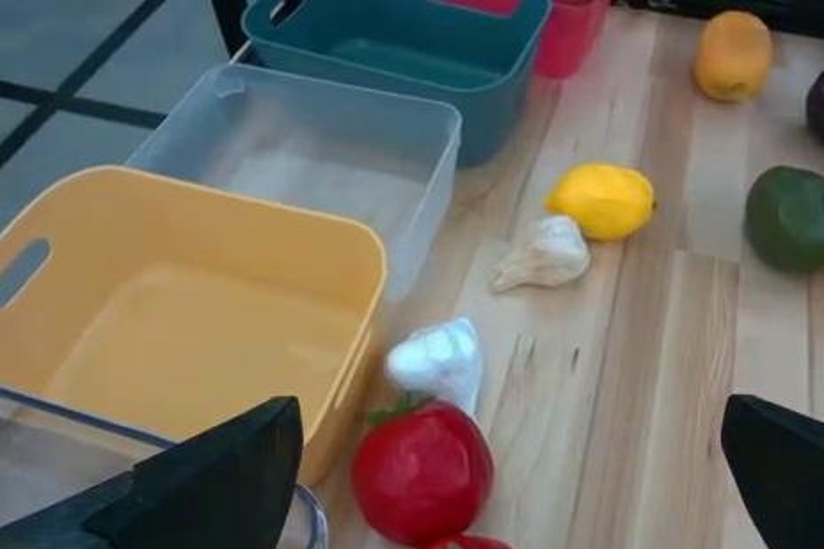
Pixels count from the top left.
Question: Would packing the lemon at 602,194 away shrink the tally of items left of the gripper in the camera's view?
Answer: No

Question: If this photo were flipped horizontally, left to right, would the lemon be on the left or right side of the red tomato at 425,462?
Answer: Left

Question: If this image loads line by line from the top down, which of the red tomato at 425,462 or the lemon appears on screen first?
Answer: The lemon

